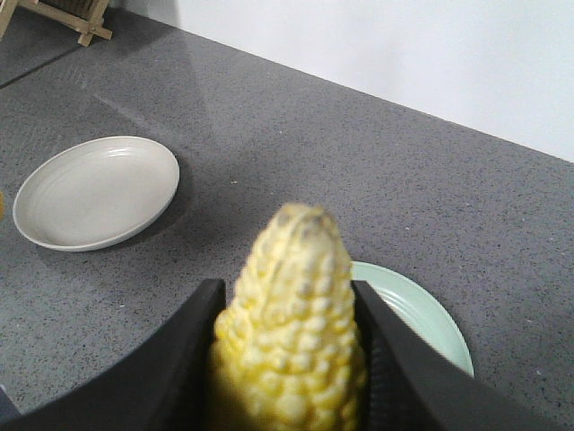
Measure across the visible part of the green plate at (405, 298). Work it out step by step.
Actual size: about 12.0 cm
Edge pixels: (364, 262), (470, 354)
Size in pixels = sqrt((470 - 364)^2 + (354 - 262)^2) = 140 px
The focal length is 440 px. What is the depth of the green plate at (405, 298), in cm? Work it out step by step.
Depth = focal length * actual size / size in pixels = 440 * 12.0 / 140 = 37.7 cm
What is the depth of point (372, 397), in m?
0.091
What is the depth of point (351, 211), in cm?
52.4
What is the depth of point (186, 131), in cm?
66.3
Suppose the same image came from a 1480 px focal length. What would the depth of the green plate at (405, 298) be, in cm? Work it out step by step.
Depth = focal length * actual size / size in pixels = 1480 * 12.0 / 140 = 126.9 cm
